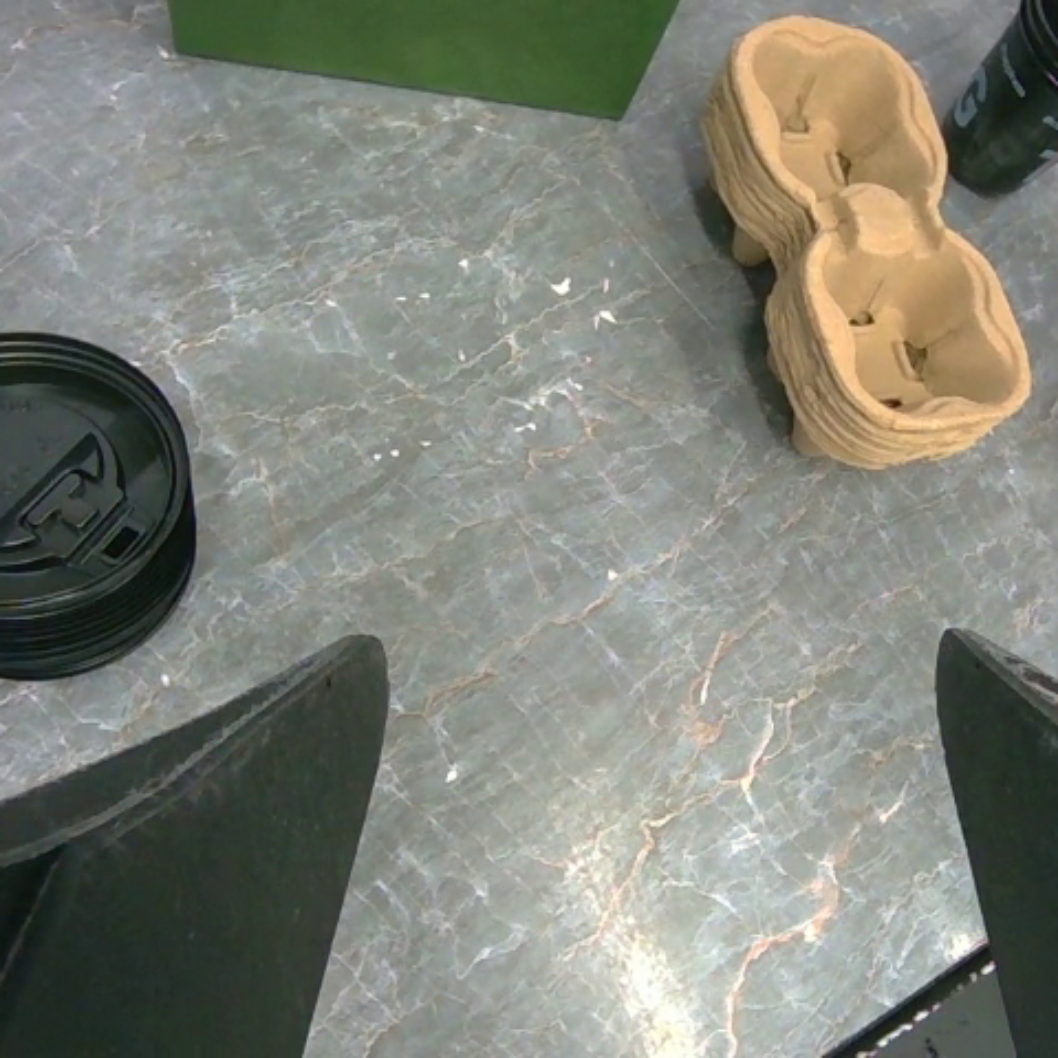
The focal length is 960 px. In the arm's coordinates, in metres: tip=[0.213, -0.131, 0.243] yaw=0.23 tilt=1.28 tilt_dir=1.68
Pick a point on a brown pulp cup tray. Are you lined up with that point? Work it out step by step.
Brown pulp cup tray: pixel (876, 285)
Where the gripper would land if lowered vertically: (437, 799)
Error right in the image ≈ 0.176 m
Error up in the image ≈ 0.232 m
Image right, in the arm's axes = (cos(yaw), sin(yaw)) = (cos(0.23), sin(0.23)) = (0.974, 0.228)
Image up, in the arm's axes = (-sin(yaw), cos(yaw)) = (-0.228, 0.974)
Move = error right × image right + error up × image up = 0.176 × (0.974, 0.228) + 0.232 × (-0.228, 0.974) = (0.119, 0.266) m
Goal = tip + move = (0.213, -0.131) + (0.119, 0.266) = (0.332, 0.135) m
Length of the move = √(0.119² + 0.266²) = 0.291 m
Lined up (within 0.02 m)? 0.291 ≥ 0.02, so no
